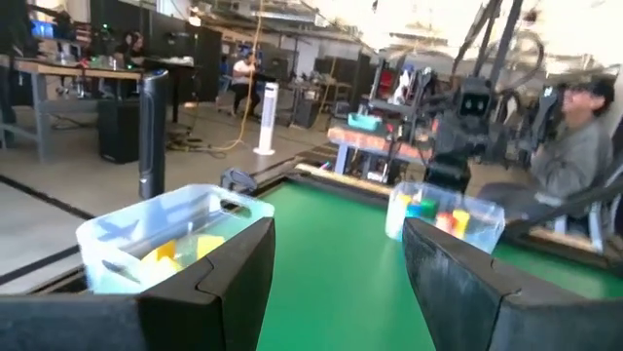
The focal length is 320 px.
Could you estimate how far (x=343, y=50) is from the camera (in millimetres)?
4796

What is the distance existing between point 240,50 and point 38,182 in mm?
3434

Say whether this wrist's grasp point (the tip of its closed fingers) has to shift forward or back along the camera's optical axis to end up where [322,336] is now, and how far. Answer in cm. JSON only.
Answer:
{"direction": "forward", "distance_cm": 23.0}

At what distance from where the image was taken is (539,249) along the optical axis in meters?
0.630

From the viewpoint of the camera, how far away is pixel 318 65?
4970 mm

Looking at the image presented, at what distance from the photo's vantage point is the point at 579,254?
62.7cm

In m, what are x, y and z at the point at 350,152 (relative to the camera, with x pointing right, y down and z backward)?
(0.225, -0.155, -1.910)

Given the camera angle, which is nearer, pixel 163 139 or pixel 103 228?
pixel 103 228

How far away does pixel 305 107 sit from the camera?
5138mm

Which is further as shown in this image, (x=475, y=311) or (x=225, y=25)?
(x=225, y=25)

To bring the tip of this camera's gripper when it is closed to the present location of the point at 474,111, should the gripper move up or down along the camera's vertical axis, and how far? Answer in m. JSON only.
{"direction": "up", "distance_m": 0.129}

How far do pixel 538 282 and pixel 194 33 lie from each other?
197.72 inches

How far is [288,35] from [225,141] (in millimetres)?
2011

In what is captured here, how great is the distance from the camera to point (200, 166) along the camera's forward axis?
3.466 metres

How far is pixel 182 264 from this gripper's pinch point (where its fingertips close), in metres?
0.363

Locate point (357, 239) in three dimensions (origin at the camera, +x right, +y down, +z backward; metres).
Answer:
(0.079, 0.109, -0.568)

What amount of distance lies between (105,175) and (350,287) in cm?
311.9

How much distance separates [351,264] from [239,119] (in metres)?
5.240

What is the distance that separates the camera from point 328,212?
66.4 cm

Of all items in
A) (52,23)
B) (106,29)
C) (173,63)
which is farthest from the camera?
(173,63)

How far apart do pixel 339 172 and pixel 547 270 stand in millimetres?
1371

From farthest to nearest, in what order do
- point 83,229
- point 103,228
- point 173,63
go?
1. point 173,63
2. point 103,228
3. point 83,229

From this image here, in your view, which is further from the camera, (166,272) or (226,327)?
(166,272)

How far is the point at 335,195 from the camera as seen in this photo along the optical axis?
76.1 centimetres

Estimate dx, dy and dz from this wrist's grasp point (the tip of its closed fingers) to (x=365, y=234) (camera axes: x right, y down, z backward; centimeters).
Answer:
(8.7, 8.6, -48.1)

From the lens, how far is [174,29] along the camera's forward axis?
4111mm

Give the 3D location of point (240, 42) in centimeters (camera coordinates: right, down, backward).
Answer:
(-116.2, -217.0, -502.7)
